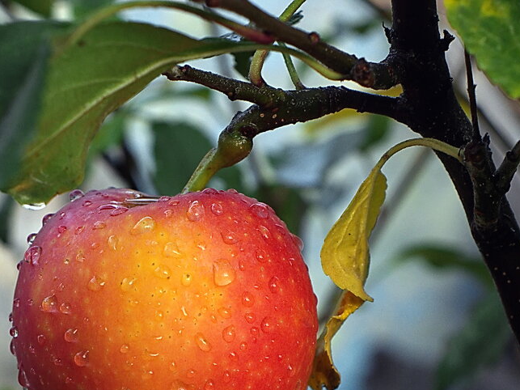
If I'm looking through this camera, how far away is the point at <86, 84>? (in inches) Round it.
About 11 in.

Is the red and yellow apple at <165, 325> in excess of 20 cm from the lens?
yep

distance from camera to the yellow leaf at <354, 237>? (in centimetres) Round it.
Around 32 cm.

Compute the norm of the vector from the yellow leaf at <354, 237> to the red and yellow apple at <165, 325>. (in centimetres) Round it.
I'd say 5 cm.

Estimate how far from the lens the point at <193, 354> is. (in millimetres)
It's roughly 304 mm from the lens.

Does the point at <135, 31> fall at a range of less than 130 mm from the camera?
nope

